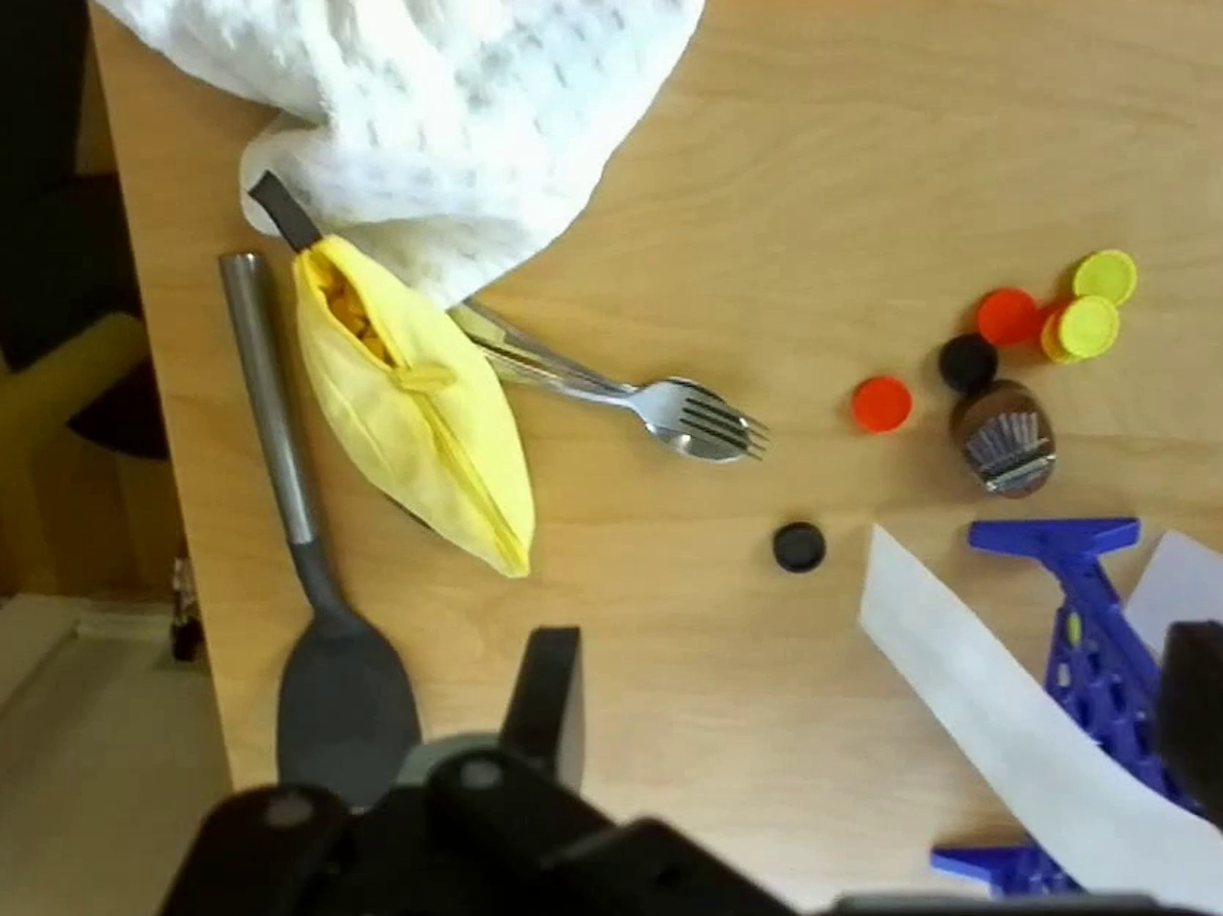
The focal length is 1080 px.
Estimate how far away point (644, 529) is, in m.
0.66
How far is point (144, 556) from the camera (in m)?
1.56
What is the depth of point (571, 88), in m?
0.47
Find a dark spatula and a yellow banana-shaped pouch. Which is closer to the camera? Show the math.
Dark spatula: at (346, 704), depth ≈ 68.1 cm
Yellow banana-shaped pouch: at (428, 412), depth ≈ 55.1 cm
Compare the depths: 55.1 < 68.1
Closer to the camera: yellow banana-shaped pouch
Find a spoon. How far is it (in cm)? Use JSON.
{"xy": [698, 444], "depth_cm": 60.5}
